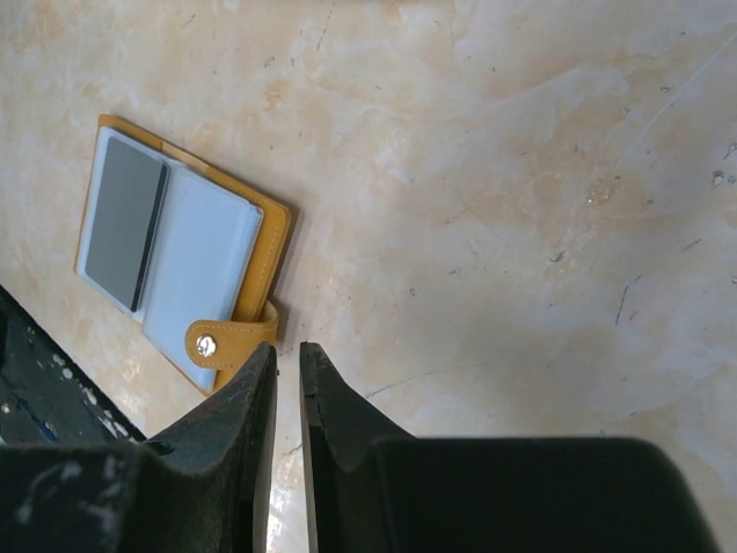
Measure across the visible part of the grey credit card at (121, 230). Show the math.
True span ≈ 8.4 cm
Edge pixels: (108, 292), (139, 150)
Span in pixels = √((139 - 108)² + (292 - 150)²) = 145 px
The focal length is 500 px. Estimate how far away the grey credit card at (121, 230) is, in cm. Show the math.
Depth = focal length · true span / span in pixels = 500 · 8.4 / 145 = 29.0 cm
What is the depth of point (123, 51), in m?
0.285
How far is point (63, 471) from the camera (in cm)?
3.2
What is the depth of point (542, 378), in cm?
15.8
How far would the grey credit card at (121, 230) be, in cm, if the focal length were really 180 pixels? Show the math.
Depth = focal length · true span / span in pixels = 180 · 8.4 / 145 = 10.4 cm
